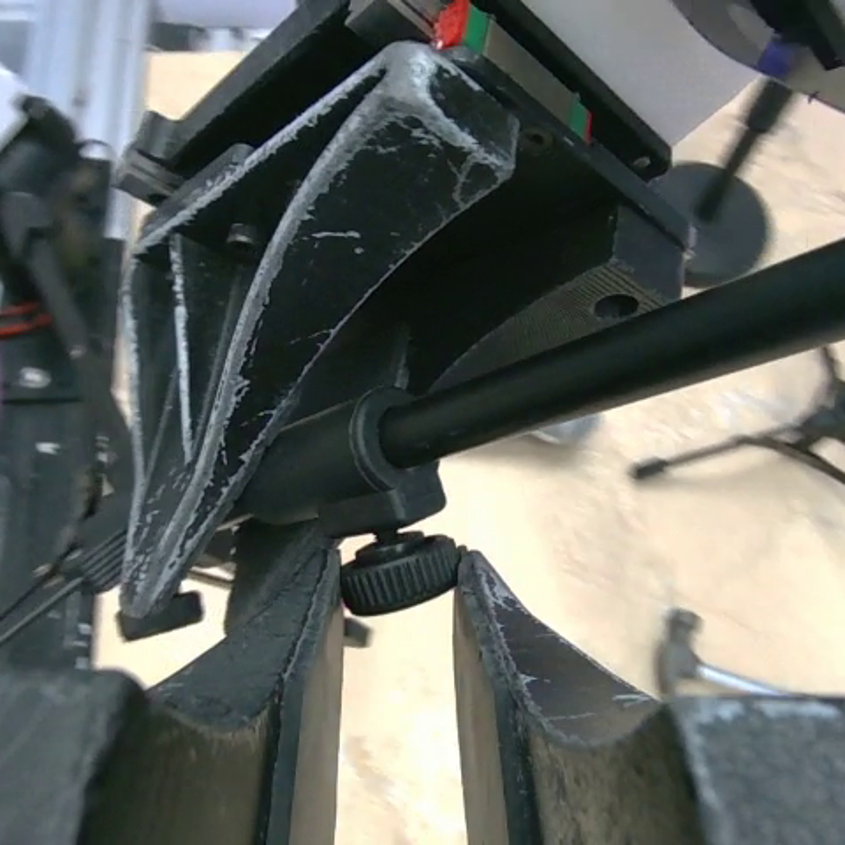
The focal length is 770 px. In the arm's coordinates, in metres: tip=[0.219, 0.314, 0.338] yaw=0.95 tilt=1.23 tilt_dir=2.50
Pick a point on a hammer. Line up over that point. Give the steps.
Hammer: pixel (680, 668)
Where the gripper would land: (402, 568)
Offset right in the picture: about 0.174 m
Offset up in the picture: about 0.020 m (measured parallel to the ground, though from here the point appears below the landing spot)
Picture right, in the arm's axes = (cos(yaw), sin(yaw)) = (cos(0.95), sin(0.95)) = (0.582, 0.813)
Picture up, in the arm's axes = (-sin(yaw), cos(yaw)) = (-0.813, 0.582)
Move = offset right * picture right + offset up * picture up = 0.174 * (0.582, 0.813) + 0.020 * (-0.813, 0.582) = (0.085, 0.153) m
New position = tip + move = (0.219, 0.314) + (0.085, 0.153) = (0.304, 0.467) m
Distance to move = sqrt(0.085^2 + 0.153^2) = 0.175 m
Lined up before moving (within 0.02 m)? 0.175 >= 0.02, so no
